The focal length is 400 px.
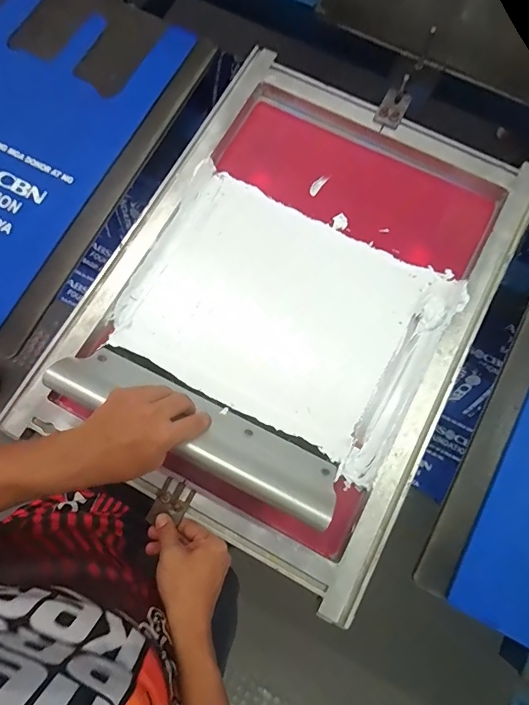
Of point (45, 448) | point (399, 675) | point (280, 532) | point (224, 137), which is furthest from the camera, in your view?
point (399, 675)

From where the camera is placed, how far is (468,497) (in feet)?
1.647

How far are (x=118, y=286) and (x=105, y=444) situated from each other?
260 millimetres

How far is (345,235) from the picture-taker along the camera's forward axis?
0.595 m

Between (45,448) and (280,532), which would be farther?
(280,532)

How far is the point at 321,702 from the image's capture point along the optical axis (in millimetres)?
1138

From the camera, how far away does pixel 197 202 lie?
23.46 inches

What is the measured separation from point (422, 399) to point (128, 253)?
0.437 meters

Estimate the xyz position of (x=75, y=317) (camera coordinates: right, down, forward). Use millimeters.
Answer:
(-248, -44, 520)

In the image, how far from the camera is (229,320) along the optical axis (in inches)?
22.19

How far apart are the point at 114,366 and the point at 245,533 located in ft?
0.849

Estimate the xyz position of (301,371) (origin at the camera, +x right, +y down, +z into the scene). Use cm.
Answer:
(5.1, 2.8, 55.8)

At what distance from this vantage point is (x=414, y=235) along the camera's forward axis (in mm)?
595

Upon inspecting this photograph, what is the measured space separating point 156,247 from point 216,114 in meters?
0.223

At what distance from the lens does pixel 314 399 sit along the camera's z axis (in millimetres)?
538

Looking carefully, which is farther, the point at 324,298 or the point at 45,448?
the point at 324,298

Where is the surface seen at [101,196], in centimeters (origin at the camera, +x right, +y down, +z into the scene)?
(-25.0, -23.8, 61.8)

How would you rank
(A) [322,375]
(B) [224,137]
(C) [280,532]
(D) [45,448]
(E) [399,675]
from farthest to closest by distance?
(E) [399,675]
(B) [224,137]
(A) [322,375]
(C) [280,532]
(D) [45,448]

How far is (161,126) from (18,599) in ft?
2.147

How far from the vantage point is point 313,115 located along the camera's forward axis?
0.638 metres

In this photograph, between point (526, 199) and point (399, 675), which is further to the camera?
point (399, 675)

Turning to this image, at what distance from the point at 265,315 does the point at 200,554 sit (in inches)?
12.60

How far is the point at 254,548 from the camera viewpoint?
45.5 centimetres
